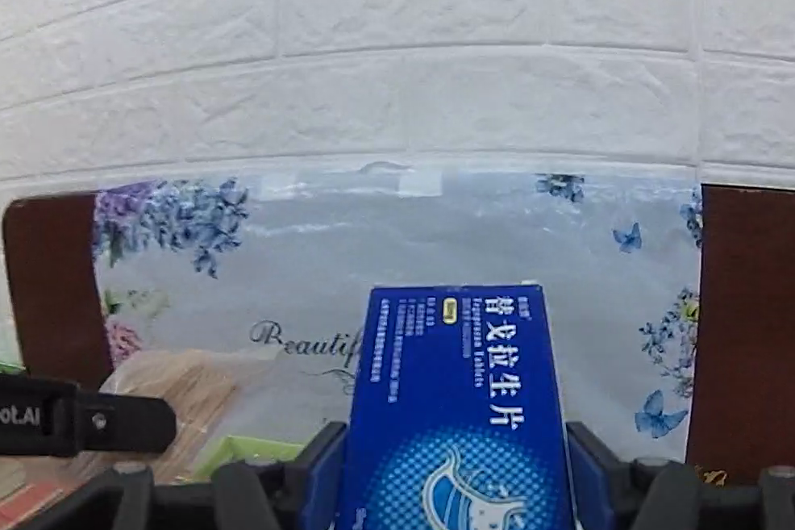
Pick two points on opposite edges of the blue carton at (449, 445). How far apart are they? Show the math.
Real span ≈ 4.7 cm
Endpoints: (347, 449), (564, 442)
Span in pixels = √((564 − 347)² + (449 − 442)²) = 217 px
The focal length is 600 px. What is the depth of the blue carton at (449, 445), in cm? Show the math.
Depth = focal length × real span / span in pixels = 600 × 4.7 / 217 = 13.0 cm
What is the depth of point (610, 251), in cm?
37.8
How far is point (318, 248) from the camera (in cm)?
41.5
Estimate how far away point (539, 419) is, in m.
0.13
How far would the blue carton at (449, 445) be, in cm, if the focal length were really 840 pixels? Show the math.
Depth = focal length × real span / span in pixels = 840 × 4.7 / 217 = 18.2 cm
